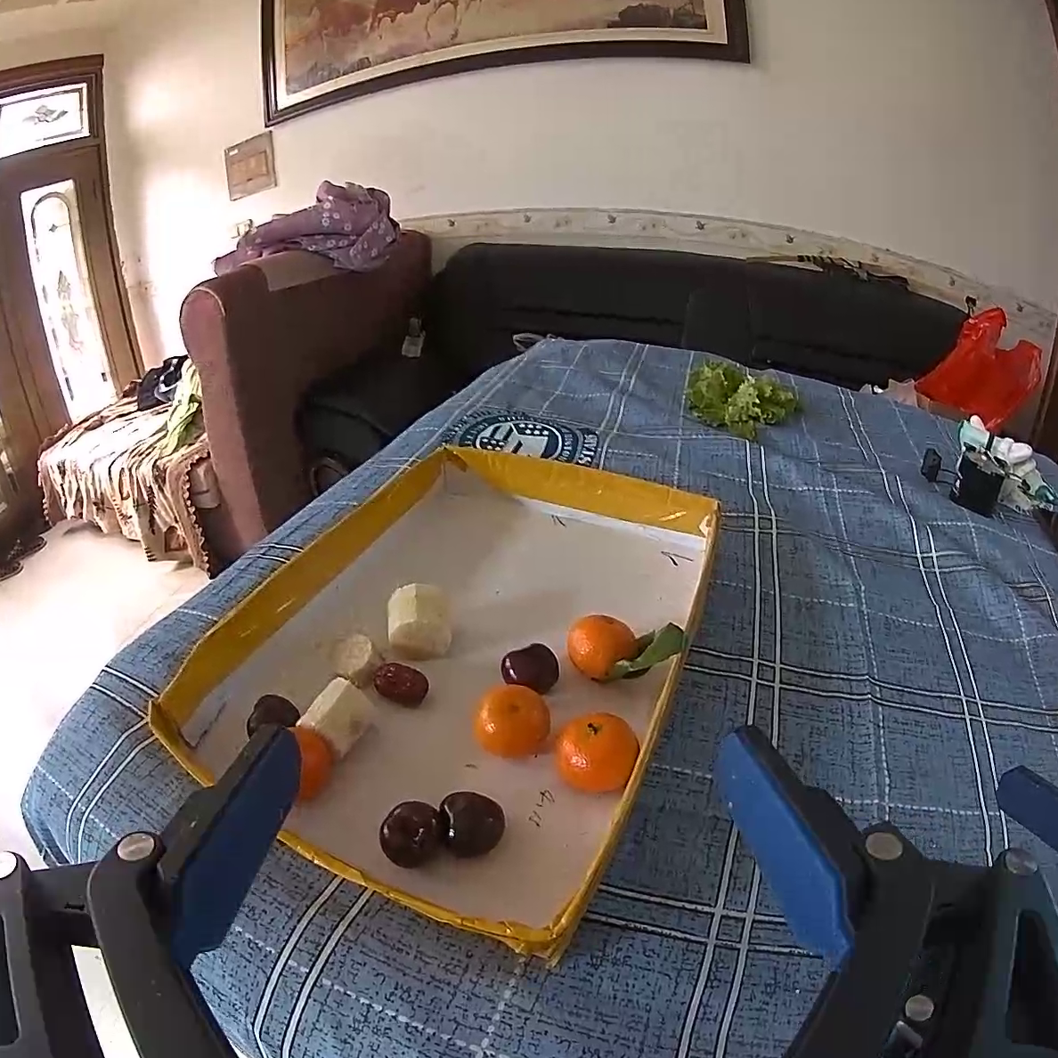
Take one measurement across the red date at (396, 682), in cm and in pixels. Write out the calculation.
Physical span ~ 3.2 cm
Endpoints: (372, 674), (428, 694)
Apparent span = sqrt((428 - 372)**2 + (694 - 674)**2) = 59 px
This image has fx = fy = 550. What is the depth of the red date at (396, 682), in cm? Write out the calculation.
Distance = focal length * physical span / apparent span = 550 * 3.2 / 59 = 29.8 cm
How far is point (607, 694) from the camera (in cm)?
28.6
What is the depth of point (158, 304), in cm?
237.8
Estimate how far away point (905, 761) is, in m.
0.232
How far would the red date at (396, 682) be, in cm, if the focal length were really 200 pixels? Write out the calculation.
Distance = focal length * physical span / apparent span = 200 * 3.2 / 59 = 10.8 cm
